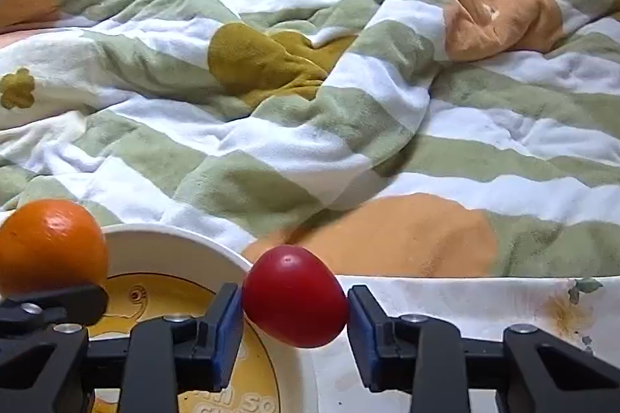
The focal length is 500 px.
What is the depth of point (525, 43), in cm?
65.9
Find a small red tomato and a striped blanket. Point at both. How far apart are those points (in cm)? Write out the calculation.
Small red tomato: pixel (293, 296), depth ~ 13.6 cm
Striped blanket: pixel (252, 57), depth ~ 61.3 cm
Offset across the image ~ 18.9 cm
Depth offset = 61.3 - 13.6 = 47.7 cm
Distance = sqrt(offset across the image**2 + depth offset**2) = sqrt(18.9**2 + 47.7**2) = 51.3 cm
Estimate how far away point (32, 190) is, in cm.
56.8
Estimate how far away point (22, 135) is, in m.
0.629
